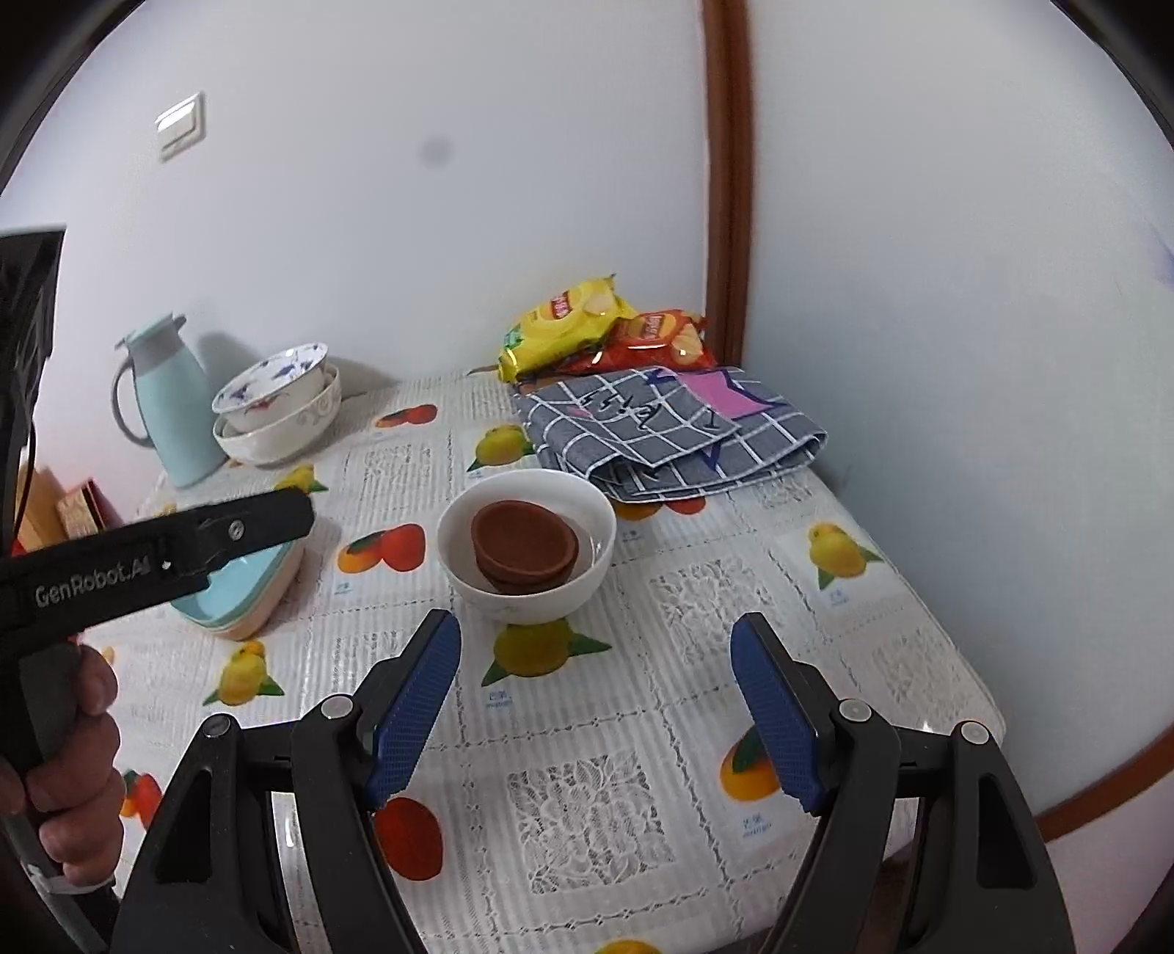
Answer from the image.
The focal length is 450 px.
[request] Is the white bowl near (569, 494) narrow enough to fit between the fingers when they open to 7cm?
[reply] No.
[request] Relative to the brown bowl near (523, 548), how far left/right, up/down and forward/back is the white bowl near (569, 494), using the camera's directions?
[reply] Right 2.8cm, then up 3.6cm, then forward 3.9cm.
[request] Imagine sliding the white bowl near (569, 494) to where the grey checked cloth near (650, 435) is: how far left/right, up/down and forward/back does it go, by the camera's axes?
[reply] Right 7.1cm, then up 5.7cm, then forward 8.5cm.
